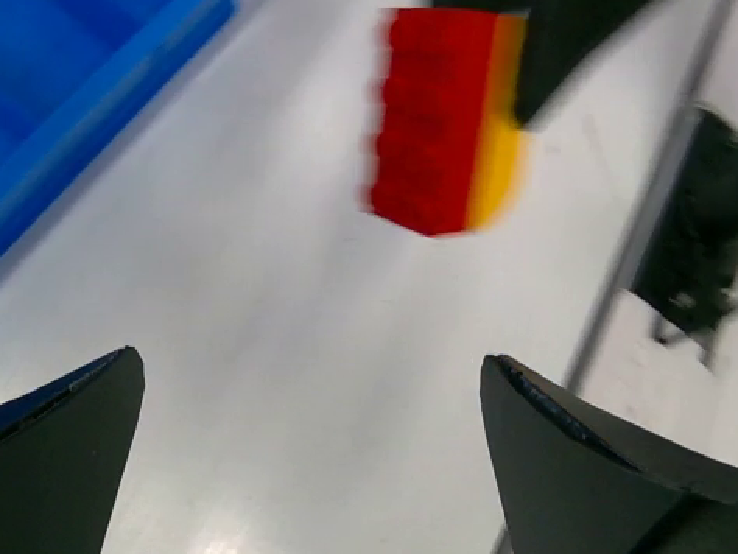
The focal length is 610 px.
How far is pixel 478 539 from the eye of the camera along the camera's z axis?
409 millimetres

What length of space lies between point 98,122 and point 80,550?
27.7 centimetres

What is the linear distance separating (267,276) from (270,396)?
0.076 m

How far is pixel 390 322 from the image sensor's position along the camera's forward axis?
0.415 meters

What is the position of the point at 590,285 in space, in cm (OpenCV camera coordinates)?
(17.4, 0.7, 48.8)

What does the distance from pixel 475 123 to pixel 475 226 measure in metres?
0.031

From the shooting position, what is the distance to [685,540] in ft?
0.215

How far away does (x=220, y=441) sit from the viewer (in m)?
0.357

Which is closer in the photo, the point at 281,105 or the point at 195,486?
the point at 195,486

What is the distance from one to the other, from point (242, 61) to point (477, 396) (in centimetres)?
28.1

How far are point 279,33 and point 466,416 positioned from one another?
297 millimetres

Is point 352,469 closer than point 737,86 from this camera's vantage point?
Yes

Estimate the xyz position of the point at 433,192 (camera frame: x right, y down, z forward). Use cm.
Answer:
(1.9, -2.5, 18.2)

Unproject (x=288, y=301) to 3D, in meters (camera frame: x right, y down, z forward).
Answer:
(-0.052, 0.016, 0.390)

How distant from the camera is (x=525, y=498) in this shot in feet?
0.390

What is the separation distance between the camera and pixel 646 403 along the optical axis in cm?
48.1

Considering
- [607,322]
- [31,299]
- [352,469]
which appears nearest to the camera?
[31,299]

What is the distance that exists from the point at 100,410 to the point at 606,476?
9.5 centimetres

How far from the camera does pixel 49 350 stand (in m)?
0.331

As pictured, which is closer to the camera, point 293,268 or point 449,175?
point 449,175

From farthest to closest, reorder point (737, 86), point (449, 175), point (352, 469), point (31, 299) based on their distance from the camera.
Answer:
point (737, 86), point (352, 469), point (31, 299), point (449, 175)

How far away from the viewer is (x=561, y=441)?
0.100 meters

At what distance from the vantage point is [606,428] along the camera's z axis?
0.098 m
